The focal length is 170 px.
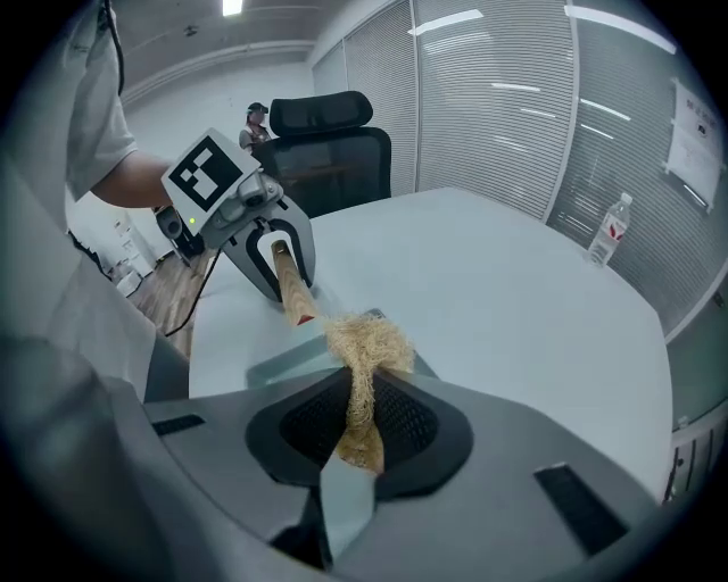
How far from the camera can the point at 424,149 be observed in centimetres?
96.4

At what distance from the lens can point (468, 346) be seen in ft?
0.546

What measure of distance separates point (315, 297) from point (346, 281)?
50 millimetres

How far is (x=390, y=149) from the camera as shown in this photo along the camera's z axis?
1.615ft

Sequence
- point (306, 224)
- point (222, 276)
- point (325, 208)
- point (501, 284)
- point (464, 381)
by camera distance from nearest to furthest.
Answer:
point (464, 381) < point (306, 224) < point (501, 284) < point (222, 276) < point (325, 208)

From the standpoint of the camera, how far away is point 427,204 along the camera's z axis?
0.462 meters

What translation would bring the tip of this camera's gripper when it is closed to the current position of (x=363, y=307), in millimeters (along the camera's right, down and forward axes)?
(3, -29, 112)

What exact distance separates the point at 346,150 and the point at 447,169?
0.838 meters

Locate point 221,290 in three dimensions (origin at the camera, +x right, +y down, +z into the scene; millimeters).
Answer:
(-251, 4, 246)

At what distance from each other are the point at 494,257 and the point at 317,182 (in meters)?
0.496

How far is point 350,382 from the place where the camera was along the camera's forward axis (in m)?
0.099

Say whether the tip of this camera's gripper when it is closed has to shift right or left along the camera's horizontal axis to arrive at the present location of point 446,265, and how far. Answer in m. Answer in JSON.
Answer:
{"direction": "right", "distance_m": 0.136}

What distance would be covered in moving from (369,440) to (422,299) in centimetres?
17.1

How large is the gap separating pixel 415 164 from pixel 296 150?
1.048m

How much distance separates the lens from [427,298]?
22.1cm

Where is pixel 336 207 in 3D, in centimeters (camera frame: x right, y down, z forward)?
(-10.0, -26.5, 53.0)

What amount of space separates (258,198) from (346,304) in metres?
0.157

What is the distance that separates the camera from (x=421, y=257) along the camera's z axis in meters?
0.282

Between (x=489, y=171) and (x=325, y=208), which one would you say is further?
(x=489, y=171)

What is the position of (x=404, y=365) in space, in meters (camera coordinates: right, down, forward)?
(0.025, 0.052, 0.108)

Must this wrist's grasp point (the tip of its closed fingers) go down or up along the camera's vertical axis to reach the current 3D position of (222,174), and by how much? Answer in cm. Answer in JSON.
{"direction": "up", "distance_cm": 15.7}

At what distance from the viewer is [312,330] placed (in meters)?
0.156

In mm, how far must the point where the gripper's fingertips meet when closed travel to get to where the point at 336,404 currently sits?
27

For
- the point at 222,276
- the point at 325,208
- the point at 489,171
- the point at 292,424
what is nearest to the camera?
the point at 292,424

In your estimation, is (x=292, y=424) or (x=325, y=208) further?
(x=325, y=208)

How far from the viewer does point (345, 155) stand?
17.46 inches

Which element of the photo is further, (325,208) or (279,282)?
(325,208)
